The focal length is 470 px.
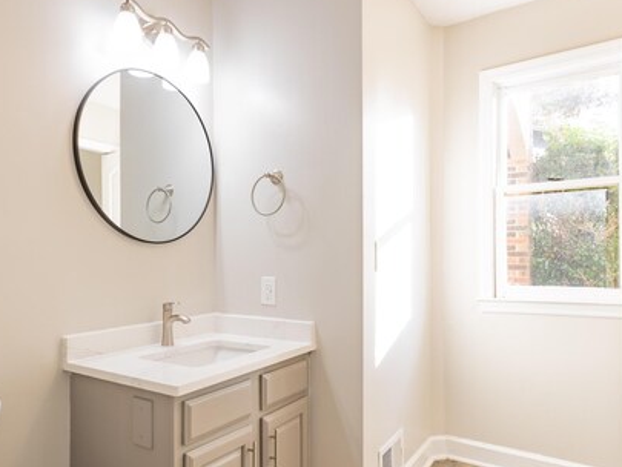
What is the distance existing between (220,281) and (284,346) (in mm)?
562

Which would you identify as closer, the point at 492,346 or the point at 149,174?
the point at 149,174

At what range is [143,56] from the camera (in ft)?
6.77

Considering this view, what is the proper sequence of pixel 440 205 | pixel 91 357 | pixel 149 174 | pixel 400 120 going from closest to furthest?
pixel 91 357, pixel 149 174, pixel 400 120, pixel 440 205

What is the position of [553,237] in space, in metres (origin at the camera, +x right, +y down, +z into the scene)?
(1.36, 0.03, 2.77)

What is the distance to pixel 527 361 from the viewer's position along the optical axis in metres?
2.70

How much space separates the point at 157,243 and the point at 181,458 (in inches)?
38.3

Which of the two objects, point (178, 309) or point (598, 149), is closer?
point (178, 309)

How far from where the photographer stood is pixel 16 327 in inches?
60.5

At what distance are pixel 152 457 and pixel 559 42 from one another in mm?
2842

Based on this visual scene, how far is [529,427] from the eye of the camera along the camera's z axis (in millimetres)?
2673

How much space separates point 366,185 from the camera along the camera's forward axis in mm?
2066

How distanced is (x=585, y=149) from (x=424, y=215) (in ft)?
2.97

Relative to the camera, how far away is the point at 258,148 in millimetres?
2302

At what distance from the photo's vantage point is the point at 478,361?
284 cm

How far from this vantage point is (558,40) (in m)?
2.71

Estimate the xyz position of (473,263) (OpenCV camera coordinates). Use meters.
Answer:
(0.95, 0.18, 2.86)

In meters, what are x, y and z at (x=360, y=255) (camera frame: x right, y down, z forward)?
(0.20, 0.10, 2.02)

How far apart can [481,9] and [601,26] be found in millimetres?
614

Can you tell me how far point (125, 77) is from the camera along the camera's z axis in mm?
1965

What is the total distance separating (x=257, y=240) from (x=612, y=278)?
1.89 m

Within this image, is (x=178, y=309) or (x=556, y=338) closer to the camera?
(x=178, y=309)

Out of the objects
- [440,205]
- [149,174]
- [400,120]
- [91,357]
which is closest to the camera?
[91,357]
